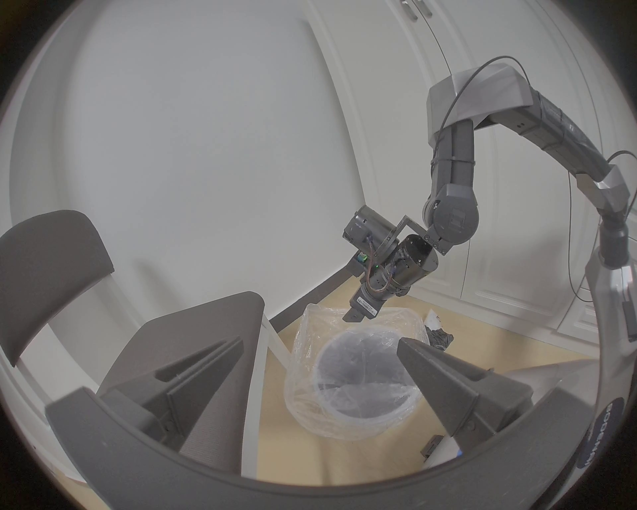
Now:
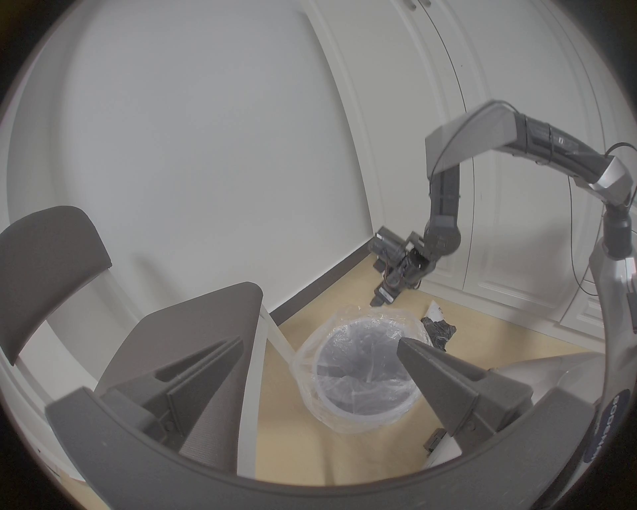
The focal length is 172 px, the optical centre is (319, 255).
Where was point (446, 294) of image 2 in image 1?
[443, 302]
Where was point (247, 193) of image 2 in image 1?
[249, 202]
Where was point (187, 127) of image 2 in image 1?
[191, 135]
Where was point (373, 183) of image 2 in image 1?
[372, 194]
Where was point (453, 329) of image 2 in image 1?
[450, 337]
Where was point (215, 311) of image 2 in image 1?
[218, 319]
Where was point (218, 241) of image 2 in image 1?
[220, 248]
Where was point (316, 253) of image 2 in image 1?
[315, 261]
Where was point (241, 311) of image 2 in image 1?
[243, 319]
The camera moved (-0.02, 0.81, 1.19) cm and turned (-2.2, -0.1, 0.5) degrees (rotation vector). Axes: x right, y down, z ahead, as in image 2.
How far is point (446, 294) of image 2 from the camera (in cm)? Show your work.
Same point in image 1: (443, 302)
Lens distortion: too large to triangulate
Estimated depth ≈ 59.6 cm
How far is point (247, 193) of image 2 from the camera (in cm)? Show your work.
Same point in image 1: (249, 202)
Lens distortion: small
With the camera's turn undone = (249, 202) rotated by (2.2, 0.1, -0.5) degrees = (248, 195)
Parallax in y = 195 - 193 = 2 px, too small to triangulate
Estimated depth ≈ 58.6 cm
